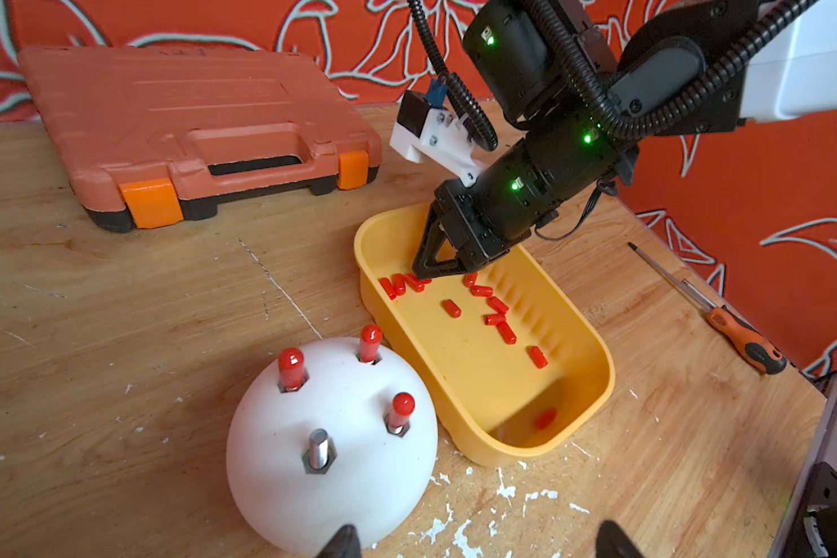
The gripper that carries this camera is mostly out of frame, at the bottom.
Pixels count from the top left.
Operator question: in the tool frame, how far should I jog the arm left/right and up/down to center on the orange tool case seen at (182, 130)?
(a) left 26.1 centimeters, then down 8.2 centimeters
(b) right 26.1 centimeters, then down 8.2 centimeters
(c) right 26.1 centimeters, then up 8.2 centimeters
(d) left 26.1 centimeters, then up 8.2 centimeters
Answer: d
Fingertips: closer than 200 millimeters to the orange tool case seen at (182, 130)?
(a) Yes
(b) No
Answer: b
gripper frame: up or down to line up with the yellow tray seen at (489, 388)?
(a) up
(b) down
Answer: b
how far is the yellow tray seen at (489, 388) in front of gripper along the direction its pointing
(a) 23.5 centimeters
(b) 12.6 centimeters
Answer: a
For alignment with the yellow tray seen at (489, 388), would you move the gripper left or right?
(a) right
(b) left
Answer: a
